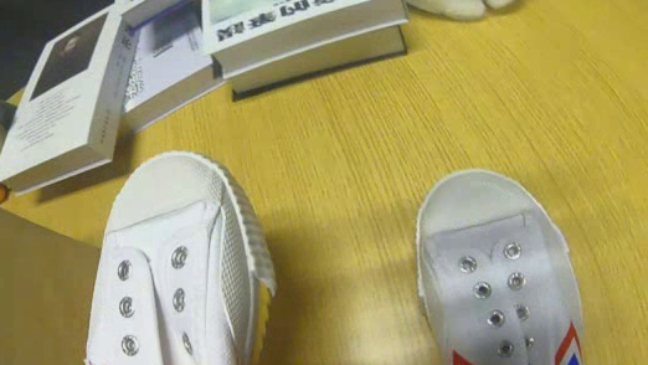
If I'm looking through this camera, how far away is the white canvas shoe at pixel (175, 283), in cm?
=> The camera is 13.5 cm from the white canvas shoe at pixel (175, 283).
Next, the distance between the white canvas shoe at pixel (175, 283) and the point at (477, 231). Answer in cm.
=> The distance is about 15.5 cm.
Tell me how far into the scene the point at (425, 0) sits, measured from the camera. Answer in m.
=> I'd estimate 0.326 m.
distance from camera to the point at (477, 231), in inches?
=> Approximately 8.2 in.
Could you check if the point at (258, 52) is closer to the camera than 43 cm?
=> Yes.
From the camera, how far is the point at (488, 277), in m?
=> That's 0.193 m.
